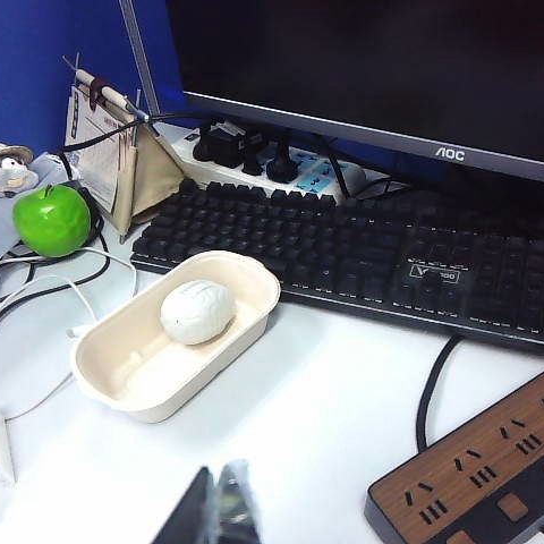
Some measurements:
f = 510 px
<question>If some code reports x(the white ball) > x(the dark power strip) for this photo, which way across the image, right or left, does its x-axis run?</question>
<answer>left</answer>
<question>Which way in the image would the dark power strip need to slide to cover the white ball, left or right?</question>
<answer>left</answer>
